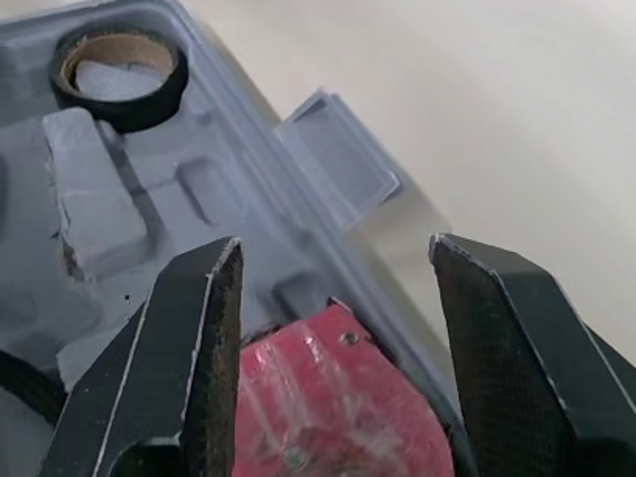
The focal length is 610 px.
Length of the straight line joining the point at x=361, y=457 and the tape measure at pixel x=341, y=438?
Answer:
Around 0.5 centimeters
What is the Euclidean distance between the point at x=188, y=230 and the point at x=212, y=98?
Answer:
Around 5.0 centimeters
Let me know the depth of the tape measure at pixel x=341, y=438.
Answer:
Around 12.9 centimeters
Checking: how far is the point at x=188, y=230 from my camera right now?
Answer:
Around 18.0 centimeters
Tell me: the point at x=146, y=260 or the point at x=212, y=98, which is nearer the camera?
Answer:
The point at x=146, y=260
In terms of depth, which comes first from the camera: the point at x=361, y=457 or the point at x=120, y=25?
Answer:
The point at x=361, y=457
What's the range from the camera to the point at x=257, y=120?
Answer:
Around 18.8 centimeters
